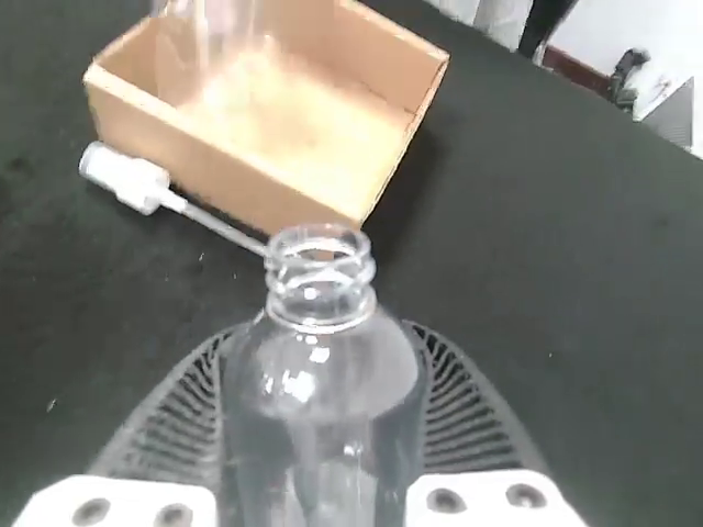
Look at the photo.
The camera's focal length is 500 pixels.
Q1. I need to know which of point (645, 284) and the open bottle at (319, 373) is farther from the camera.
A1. point (645, 284)

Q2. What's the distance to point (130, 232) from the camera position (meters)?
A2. 0.268 meters

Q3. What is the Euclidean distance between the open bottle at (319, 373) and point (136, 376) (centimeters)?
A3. 16.7 centimeters

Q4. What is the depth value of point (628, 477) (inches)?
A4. 10.1 inches

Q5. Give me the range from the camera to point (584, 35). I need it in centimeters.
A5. 127.6 centimeters

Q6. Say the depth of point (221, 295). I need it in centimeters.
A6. 26.1 centimeters

